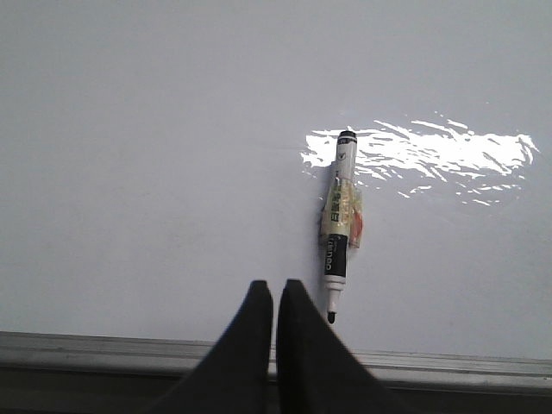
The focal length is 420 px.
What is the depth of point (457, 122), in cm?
35.3
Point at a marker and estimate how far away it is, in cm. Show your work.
Position in the image: (341, 190)
Edges: (331, 323), (345, 131)
Size in pixels = sqrt((345 - 331)^2 + (323 - 131)^2) = 193 px
Actual size: about 13.6 cm
Depth = focal length * actual size / size in pixels = 420 * 13.6 / 193 = 29.6 cm
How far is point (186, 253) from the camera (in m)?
0.30
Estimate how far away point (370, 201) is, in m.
0.32
